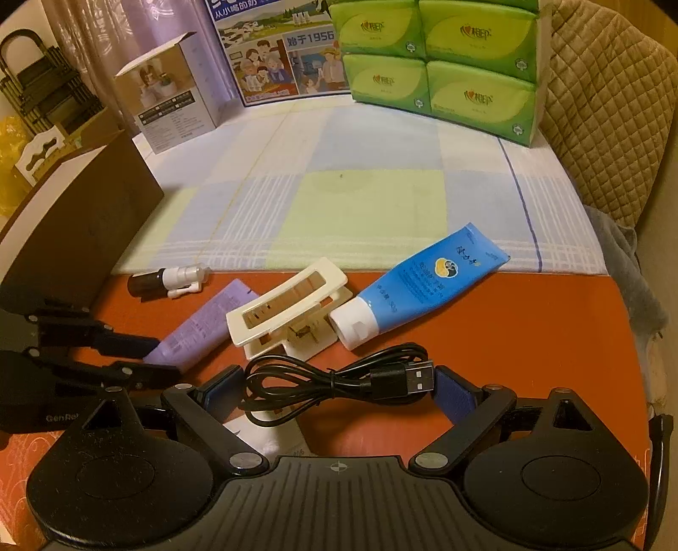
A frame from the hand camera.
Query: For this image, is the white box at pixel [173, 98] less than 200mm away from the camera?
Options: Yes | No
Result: No
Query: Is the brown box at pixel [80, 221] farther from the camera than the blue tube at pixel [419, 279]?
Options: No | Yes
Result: Yes
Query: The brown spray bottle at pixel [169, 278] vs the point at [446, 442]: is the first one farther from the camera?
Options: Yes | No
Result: Yes
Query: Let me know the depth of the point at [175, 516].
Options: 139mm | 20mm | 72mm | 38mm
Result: 38mm
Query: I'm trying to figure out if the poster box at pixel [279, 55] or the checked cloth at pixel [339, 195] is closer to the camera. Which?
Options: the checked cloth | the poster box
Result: the checked cloth
